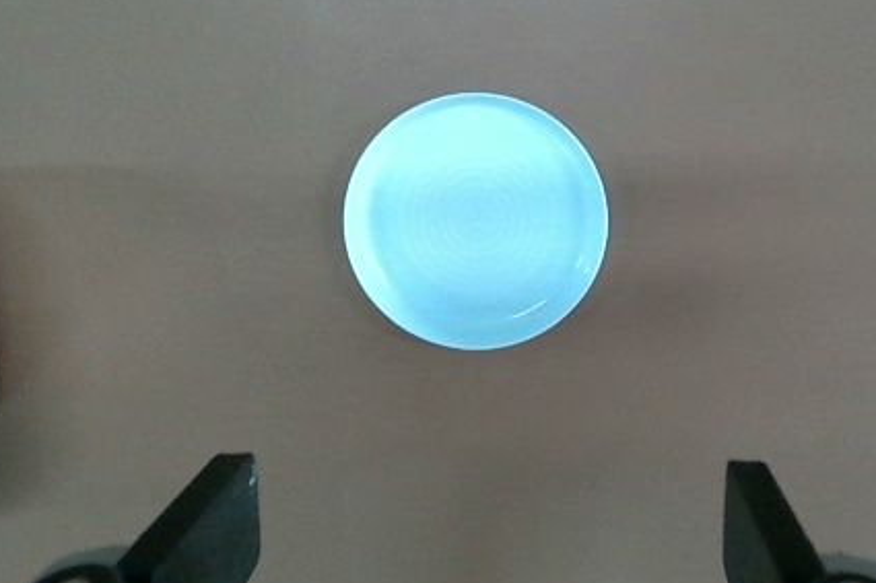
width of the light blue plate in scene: 18.4 cm.
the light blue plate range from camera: 57.2 cm.
